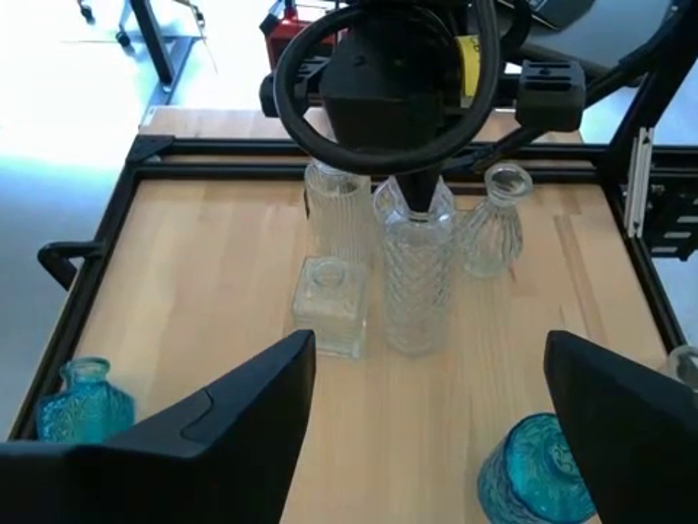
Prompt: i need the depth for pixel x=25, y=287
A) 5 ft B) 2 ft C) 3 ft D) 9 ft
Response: A

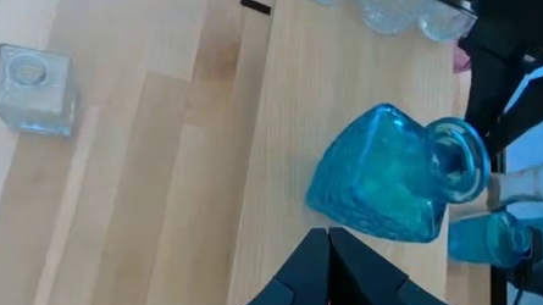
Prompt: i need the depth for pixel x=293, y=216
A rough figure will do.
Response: 1 ft

